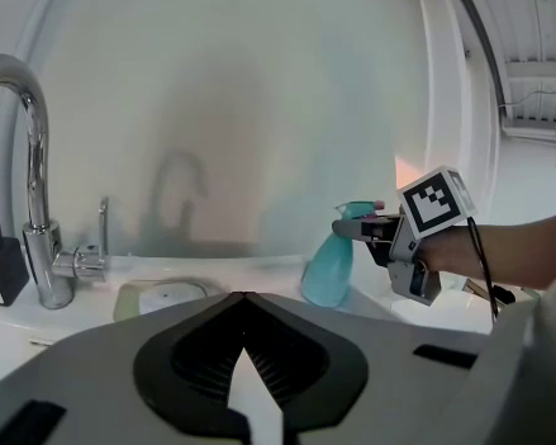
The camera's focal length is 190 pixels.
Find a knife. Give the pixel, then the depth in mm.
not in this picture

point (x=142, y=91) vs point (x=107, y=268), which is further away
point (x=142, y=91)

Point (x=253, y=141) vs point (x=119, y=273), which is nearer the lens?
point (x=119, y=273)

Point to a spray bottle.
(x=327, y=270)

